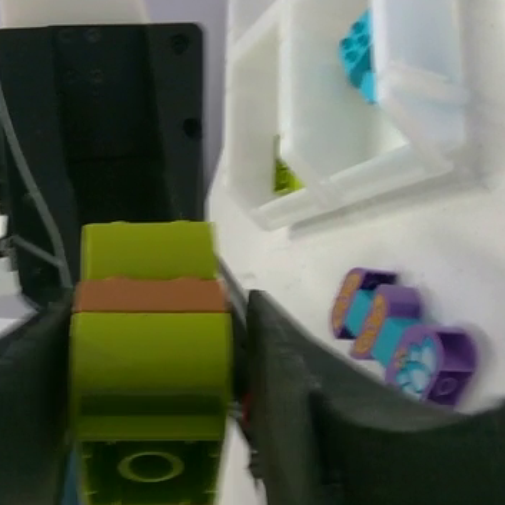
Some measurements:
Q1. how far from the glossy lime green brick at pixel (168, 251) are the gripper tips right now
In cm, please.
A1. 2.3 cm

